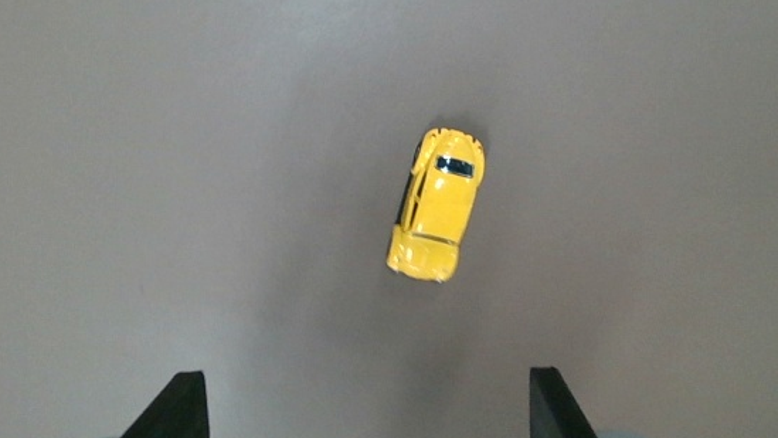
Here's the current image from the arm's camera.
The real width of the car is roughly 4.6 cm.
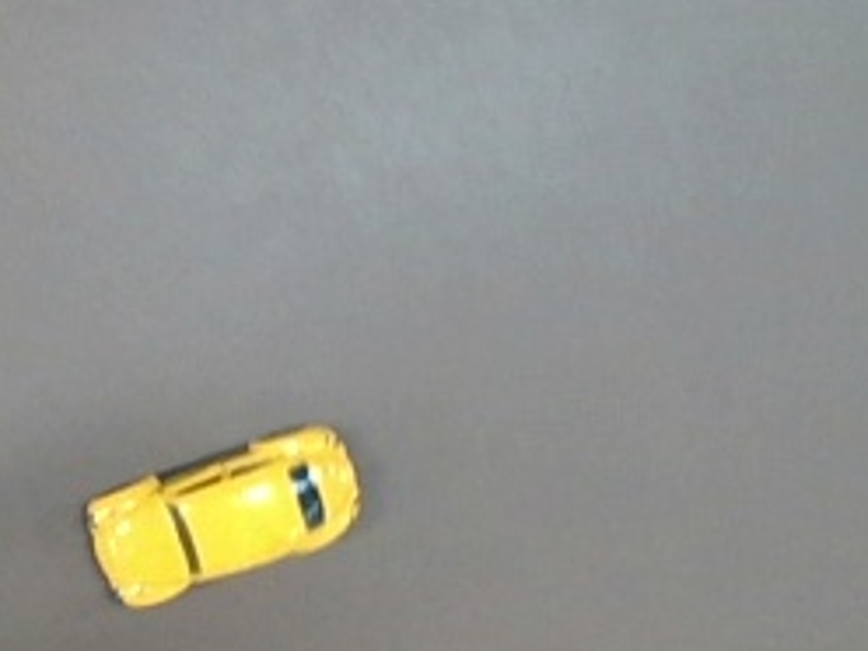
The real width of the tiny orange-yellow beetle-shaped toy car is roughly 4.5 cm.
